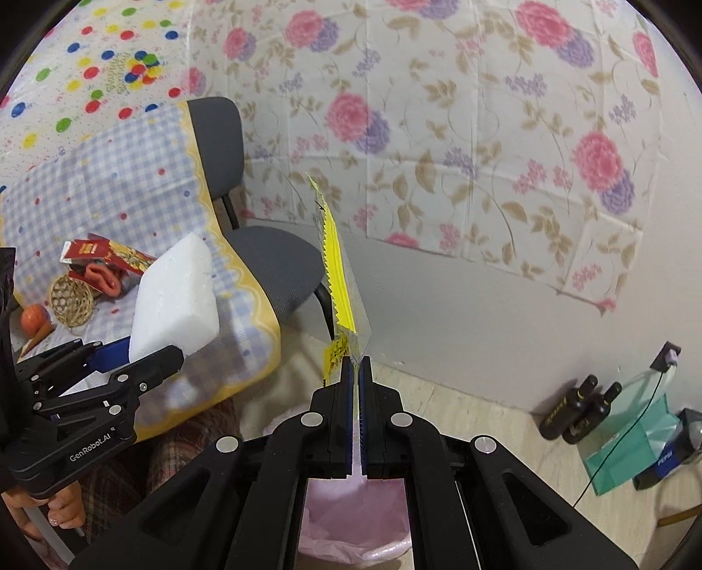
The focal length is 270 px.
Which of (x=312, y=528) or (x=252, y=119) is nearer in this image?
(x=312, y=528)

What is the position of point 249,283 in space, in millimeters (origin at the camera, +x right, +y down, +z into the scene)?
(-145, -22, 356)

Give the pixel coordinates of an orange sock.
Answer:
[103, 273]

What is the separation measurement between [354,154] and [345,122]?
76 millimetres

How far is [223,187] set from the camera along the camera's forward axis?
1.786ft

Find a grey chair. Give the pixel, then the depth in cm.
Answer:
[272, 258], 41.3 cm

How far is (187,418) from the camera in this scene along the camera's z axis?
0.29 metres

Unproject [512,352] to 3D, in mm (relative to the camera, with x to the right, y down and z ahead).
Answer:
(393, 133, 579)

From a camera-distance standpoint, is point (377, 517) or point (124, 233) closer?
point (377, 517)

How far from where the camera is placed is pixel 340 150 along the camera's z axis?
0.53m

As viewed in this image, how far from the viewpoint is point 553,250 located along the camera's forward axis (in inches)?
16.42

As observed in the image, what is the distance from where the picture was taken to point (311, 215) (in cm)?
66.7

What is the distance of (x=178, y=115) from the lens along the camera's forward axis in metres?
0.42

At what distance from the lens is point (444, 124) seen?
402 mm

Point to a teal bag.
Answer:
(628, 443)

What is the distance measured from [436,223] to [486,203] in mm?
115

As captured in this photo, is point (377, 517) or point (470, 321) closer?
point (377, 517)

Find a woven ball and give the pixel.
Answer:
[70,300]

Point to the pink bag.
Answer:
(356, 522)

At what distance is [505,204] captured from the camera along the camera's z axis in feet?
1.40

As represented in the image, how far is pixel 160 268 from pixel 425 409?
2.371ft

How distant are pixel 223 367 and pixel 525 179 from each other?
0.56 metres
